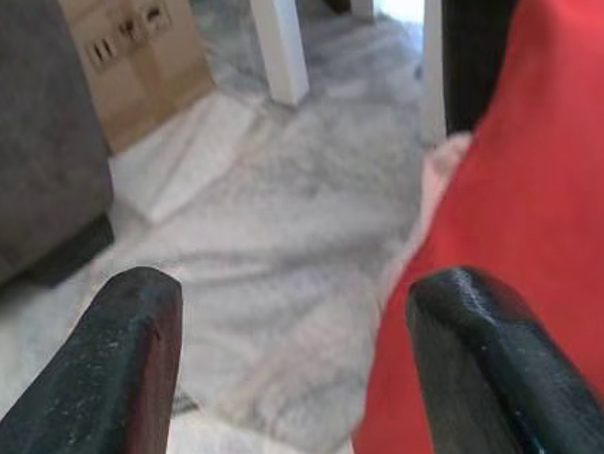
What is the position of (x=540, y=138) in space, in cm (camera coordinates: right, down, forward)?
(11.5, -4.3, 29.2)

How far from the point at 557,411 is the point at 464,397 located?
0.017 metres

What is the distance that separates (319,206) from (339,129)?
0.163 meters

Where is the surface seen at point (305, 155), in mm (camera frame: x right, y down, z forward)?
(4, -111, 918)

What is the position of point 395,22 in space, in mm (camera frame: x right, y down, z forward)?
(172, -379, 1110)

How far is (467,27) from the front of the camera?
0.440 m

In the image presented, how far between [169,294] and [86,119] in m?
0.684

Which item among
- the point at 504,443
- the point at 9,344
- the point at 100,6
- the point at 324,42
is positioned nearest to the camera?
the point at 504,443

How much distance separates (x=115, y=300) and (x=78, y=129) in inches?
26.99

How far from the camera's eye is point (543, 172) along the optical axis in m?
0.292

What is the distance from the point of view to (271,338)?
0.720 meters

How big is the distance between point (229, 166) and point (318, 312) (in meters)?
0.310

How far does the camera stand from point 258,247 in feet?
2.681

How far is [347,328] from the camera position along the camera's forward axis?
0.715m

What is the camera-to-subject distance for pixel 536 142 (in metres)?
0.294

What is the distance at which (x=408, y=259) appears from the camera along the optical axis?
368 mm

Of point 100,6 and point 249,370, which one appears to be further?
point 100,6

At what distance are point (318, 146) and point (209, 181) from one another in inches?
7.10

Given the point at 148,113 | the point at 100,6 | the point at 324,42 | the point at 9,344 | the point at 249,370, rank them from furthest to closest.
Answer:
the point at 324,42 → the point at 148,113 → the point at 100,6 → the point at 9,344 → the point at 249,370

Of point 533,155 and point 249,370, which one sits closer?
point 533,155

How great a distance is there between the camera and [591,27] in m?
0.285

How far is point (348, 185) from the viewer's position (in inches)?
34.14

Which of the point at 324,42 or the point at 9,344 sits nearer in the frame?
the point at 9,344
